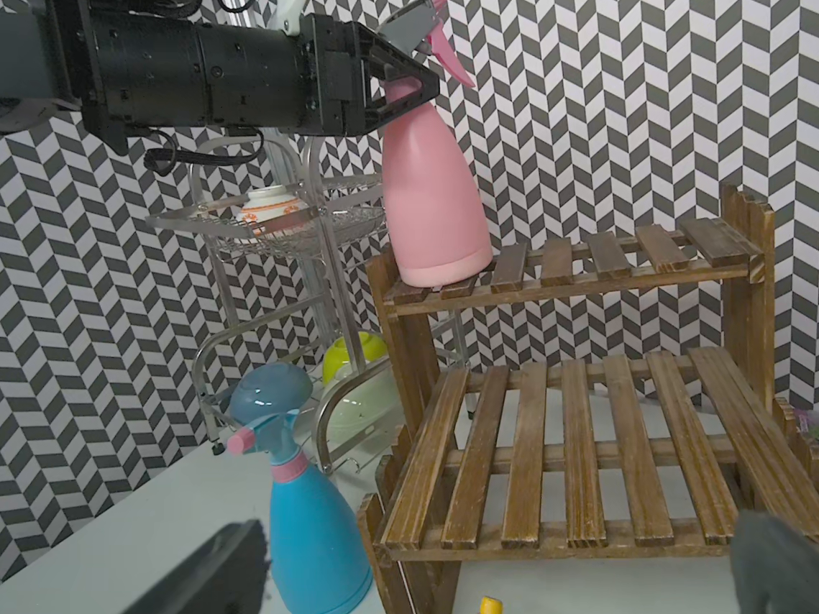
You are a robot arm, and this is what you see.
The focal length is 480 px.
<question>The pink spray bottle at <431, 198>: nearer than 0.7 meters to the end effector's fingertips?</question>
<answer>Yes</answer>
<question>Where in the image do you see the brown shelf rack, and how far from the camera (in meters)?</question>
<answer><577, 458>, 0.353 meters</answer>
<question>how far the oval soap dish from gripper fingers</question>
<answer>No oval soap dish in view</answer>
